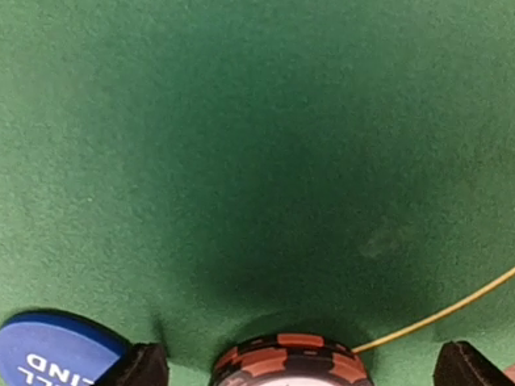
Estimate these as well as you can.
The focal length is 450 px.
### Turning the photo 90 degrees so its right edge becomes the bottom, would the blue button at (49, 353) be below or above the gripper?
above

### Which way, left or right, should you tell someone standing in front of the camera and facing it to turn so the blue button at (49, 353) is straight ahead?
right

